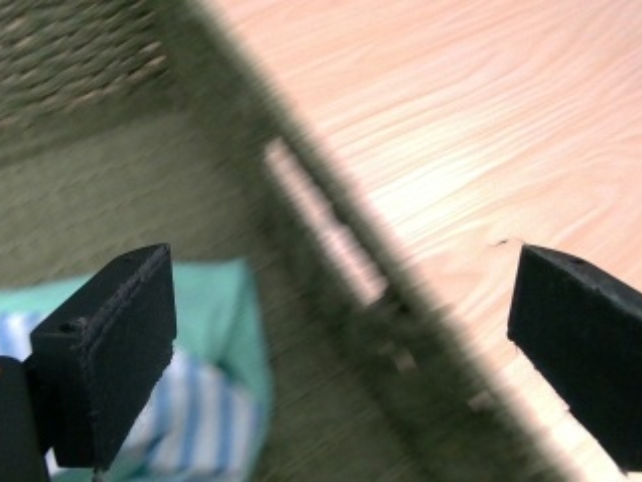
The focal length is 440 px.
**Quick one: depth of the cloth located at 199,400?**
About 6.9 in

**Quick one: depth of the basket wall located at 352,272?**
About 6.9 in

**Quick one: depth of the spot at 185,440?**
About 6.6 in

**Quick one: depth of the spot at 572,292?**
About 3.2 in

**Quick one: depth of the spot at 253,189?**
About 9.4 in

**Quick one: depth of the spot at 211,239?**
About 9.9 in

